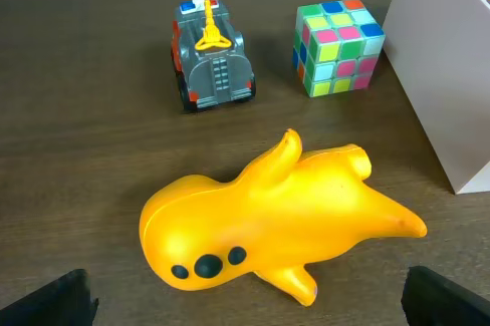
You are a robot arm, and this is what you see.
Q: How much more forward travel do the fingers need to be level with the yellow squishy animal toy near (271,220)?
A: 2.6 inches.
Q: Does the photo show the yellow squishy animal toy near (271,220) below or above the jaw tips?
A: Above.
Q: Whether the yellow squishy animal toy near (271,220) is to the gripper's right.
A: Yes.
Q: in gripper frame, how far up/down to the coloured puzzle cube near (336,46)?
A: 1.9 inches up.
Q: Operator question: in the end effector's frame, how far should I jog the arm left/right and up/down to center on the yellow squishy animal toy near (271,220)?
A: 0.4 inches to the right, then 0.9 inches down.
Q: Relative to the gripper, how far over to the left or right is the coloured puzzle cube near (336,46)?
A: 2.6 inches to the right.
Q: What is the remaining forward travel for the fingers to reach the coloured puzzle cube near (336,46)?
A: 7.8 inches.
